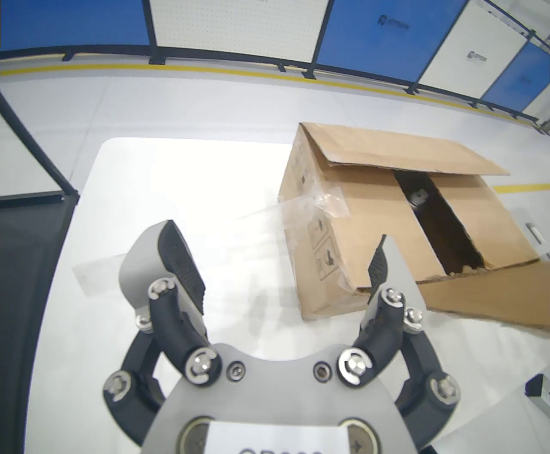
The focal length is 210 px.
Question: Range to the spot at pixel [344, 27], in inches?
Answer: 71.6

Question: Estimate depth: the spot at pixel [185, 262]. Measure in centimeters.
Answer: 10.5

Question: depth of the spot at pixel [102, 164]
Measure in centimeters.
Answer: 37.5

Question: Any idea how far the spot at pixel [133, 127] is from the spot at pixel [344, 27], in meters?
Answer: 2.064

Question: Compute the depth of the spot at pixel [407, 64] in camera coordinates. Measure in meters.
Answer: 2.219

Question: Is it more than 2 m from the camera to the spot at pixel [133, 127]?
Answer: no

